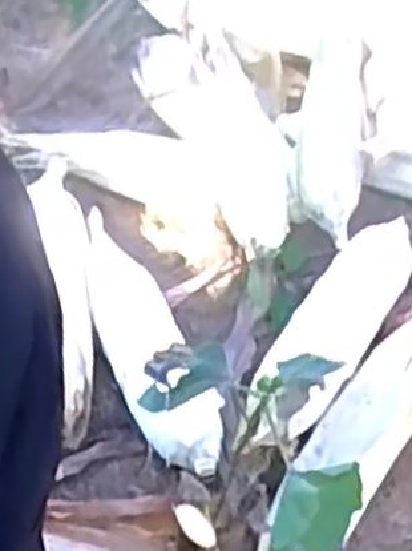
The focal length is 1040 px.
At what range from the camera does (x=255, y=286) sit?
2.528 ft

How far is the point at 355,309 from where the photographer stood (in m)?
0.804

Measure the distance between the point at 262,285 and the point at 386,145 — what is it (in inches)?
5.57

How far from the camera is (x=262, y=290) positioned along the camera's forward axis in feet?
2.537

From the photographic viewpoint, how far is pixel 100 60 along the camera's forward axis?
0.923 meters

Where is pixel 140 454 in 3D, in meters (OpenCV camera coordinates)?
(-0.046, 0.125, 0.721)

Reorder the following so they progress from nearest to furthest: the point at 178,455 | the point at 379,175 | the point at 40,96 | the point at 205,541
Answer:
the point at 205,541
the point at 178,455
the point at 379,175
the point at 40,96

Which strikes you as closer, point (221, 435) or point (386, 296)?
point (221, 435)

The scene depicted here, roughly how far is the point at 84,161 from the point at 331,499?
1.386ft

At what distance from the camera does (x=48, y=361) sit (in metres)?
0.375

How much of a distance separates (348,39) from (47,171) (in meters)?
0.260

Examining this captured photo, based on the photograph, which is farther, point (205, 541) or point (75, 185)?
point (75, 185)

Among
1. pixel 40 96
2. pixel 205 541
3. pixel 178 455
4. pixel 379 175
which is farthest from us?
pixel 40 96

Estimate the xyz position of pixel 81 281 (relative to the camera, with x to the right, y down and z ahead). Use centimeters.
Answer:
(-9.0, 0.5, 75.9)

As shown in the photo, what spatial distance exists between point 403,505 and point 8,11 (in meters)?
0.573

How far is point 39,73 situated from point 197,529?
0.496 metres

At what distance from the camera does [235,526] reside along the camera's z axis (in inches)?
24.71

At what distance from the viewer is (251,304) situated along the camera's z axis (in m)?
0.770

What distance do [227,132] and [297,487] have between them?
40.4cm

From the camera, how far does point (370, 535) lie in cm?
69.3

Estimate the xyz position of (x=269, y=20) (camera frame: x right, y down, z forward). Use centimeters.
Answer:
(5.3, -21.2, 90.3)

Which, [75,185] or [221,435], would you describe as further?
[75,185]

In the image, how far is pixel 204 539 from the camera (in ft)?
1.840
